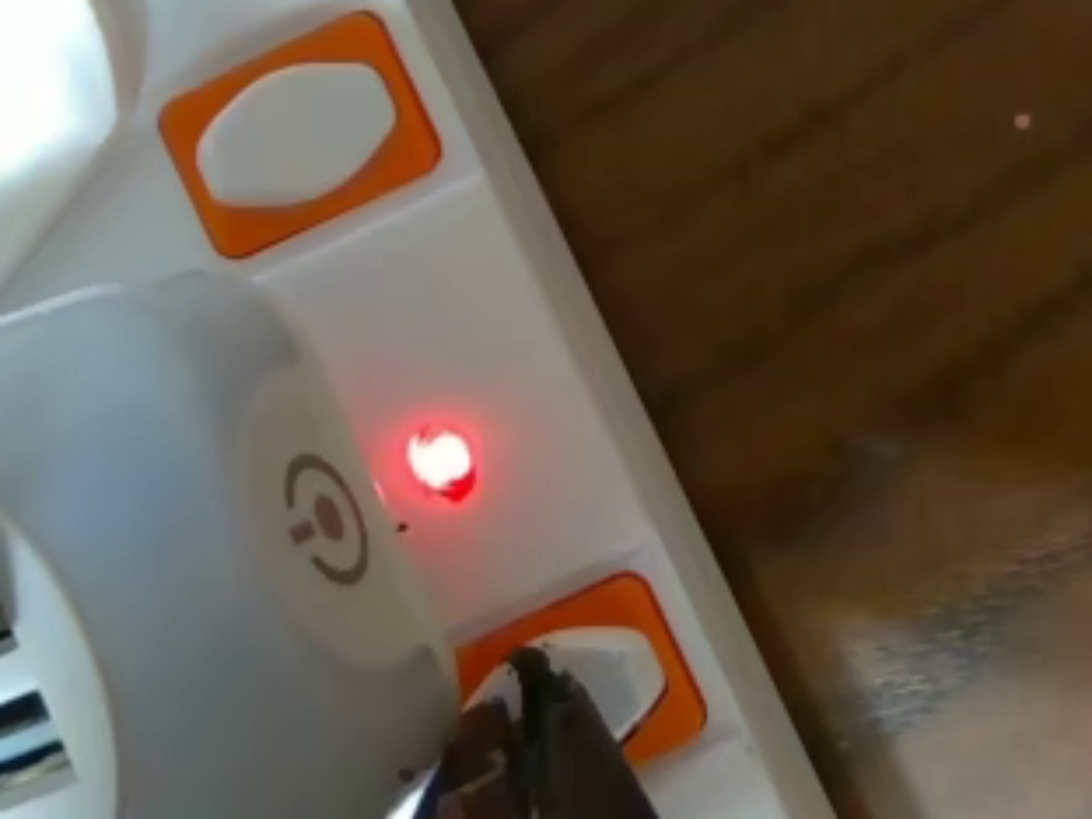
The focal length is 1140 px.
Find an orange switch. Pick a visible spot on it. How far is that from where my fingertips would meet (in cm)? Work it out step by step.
Where the fingertips would meet: at (470, 793), depth ≈ 9.5 cm
Orange switch: at (299, 134), depth ≈ 10.3 cm
Ahead = object depth − fingertip depth = 10.3 − 9.5 = 0.8 cm
Right of the fingertips ≈ -1.5 cm
Down from the fingertips ≈ -5.7 cm
Total distance = √(ahead² + right² + down²) = √(0.8² + (-1.5)² + (-5.7)²) = 5.9 cm
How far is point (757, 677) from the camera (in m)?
0.115
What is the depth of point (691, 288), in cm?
11.8
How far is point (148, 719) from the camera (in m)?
0.073
